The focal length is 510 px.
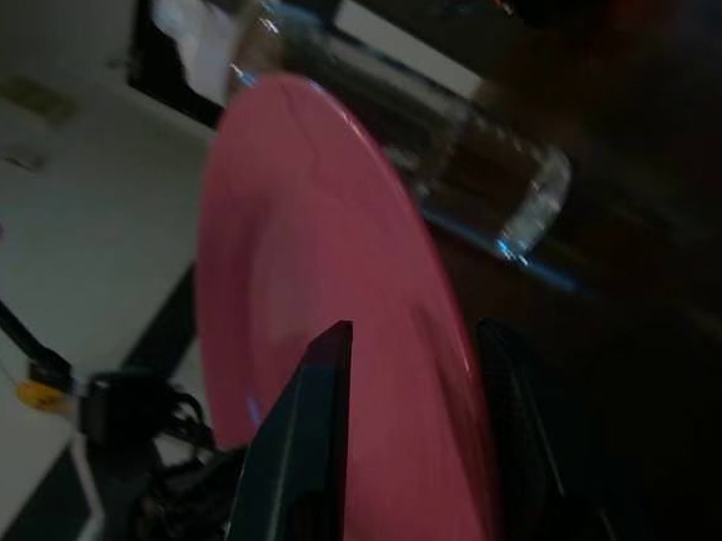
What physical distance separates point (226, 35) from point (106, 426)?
0.21 metres

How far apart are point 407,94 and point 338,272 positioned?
0.14 m

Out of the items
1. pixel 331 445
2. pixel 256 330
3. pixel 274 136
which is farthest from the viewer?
pixel 256 330

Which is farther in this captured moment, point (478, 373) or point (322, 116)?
point (322, 116)

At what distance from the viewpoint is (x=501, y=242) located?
29.9 cm

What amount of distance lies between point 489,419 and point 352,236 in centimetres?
7.7

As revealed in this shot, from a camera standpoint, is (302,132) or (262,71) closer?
(302,132)

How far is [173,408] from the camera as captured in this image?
321 millimetres

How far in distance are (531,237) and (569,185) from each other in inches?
1.45

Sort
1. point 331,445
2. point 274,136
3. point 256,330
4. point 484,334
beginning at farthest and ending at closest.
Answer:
1. point 256,330
2. point 274,136
3. point 484,334
4. point 331,445

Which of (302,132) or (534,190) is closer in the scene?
(302,132)

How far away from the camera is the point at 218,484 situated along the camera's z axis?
0.799 feet

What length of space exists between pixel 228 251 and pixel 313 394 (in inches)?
6.61

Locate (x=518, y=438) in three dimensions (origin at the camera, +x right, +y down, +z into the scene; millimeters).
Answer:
(23, 25, 73)

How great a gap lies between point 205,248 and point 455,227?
0.470ft

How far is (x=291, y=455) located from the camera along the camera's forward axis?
68mm

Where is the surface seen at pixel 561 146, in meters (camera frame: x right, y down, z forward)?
(0.130, -0.081, 0.325)

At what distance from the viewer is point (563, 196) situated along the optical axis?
0.28 m

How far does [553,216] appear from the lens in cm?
28.4

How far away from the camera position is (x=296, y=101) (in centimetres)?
13.6

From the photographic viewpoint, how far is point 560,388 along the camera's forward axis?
3.04 inches

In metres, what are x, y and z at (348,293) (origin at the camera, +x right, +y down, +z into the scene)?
(-0.004, 0.007, 0.159)

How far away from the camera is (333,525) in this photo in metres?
0.07
